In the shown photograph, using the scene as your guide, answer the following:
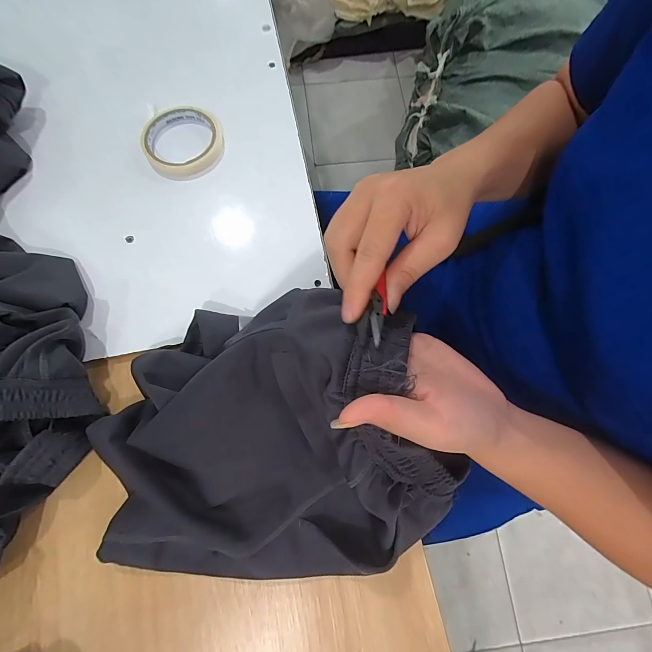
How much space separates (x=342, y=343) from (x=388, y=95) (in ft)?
5.075

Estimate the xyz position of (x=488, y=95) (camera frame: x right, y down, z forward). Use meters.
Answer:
(0.429, -0.608, 0.872)

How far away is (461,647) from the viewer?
0.945m

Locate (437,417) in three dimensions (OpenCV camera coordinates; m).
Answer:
(0.063, 0.051, 0.187)

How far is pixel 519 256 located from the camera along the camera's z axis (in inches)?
12.17

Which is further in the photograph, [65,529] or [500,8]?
[500,8]

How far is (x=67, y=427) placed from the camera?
0.317 metres

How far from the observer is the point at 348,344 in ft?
0.674

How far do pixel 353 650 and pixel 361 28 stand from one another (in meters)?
1.796

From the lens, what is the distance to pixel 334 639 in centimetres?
29.9

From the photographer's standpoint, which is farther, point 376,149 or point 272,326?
point 376,149

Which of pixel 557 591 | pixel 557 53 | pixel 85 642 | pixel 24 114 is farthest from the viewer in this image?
pixel 557 591

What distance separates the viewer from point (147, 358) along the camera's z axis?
0.314 metres

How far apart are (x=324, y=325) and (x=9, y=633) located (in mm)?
394

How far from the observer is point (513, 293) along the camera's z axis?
0.297 meters

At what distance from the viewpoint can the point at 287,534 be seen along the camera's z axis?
0.987 ft

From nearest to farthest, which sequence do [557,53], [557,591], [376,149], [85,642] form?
[85,642] < [557,53] < [557,591] < [376,149]

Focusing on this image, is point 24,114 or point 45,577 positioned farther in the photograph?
point 24,114

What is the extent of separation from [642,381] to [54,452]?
44.4 centimetres

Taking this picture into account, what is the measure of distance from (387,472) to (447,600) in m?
0.987

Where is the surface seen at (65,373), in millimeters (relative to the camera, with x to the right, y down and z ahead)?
(-240, 44, 307)

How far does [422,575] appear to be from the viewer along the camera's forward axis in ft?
1.035

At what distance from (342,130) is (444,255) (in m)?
1.307
